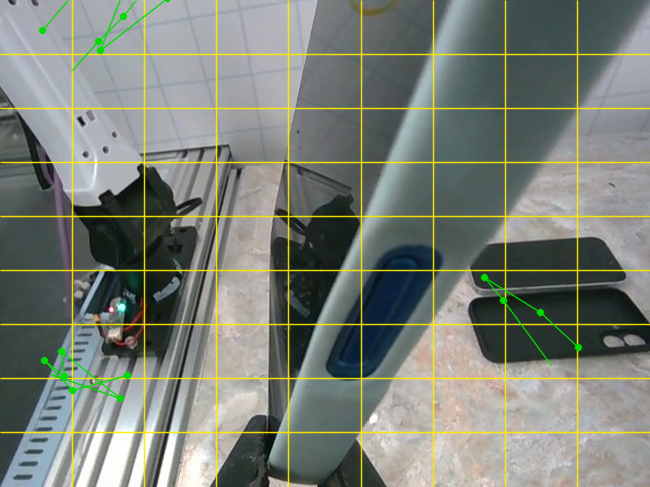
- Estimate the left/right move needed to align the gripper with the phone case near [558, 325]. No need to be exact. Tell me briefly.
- Roughly 10 inches right.
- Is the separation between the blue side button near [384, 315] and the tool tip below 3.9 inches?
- yes
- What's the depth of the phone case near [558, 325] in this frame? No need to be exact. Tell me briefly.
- Maybe 17 inches.
